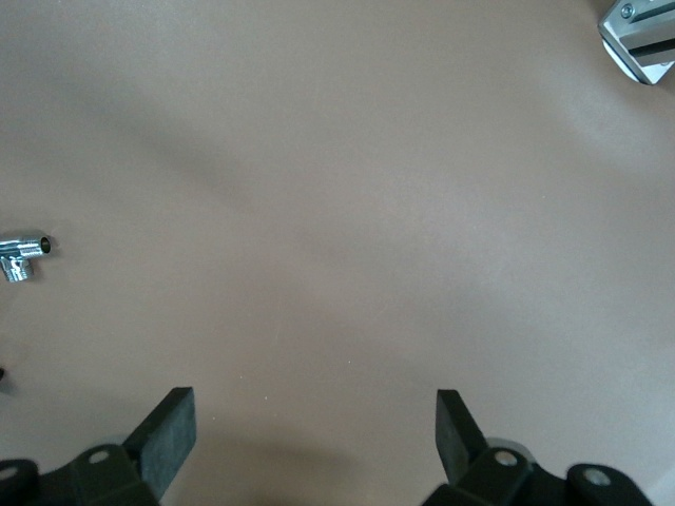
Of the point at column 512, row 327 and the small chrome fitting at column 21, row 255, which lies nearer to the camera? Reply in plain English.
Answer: The point at column 512, row 327 and the small chrome fitting at column 21, row 255 differ in depth, and the closer of them is the small chrome fitting at column 21, row 255.
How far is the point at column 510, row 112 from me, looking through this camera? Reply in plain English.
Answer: The z-distance from the camera to the point at column 510, row 112 is 38 cm.
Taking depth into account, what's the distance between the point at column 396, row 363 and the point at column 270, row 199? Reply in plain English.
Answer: The point at column 396, row 363 and the point at column 270, row 199 sit about 22 cm from each other.
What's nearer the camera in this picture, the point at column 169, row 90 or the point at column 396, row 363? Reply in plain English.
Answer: Comparing the point at column 169, row 90 and the point at column 396, row 363, the smaller distance from the camera belongs to the point at column 169, row 90.
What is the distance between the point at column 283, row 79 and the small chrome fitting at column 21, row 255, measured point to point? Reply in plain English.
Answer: The direct distance between the point at column 283, row 79 and the small chrome fitting at column 21, row 255 works out to 27 cm.
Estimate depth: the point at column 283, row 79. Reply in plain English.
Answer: The point at column 283, row 79 lies at roughly 34 cm from the camera.
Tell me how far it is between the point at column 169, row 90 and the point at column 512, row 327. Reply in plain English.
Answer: The vector from the point at column 169, row 90 to the point at column 512, row 327 has a length of 41 cm.
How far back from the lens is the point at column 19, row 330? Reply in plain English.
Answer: The depth of the point at column 19, row 330 is 38 cm.
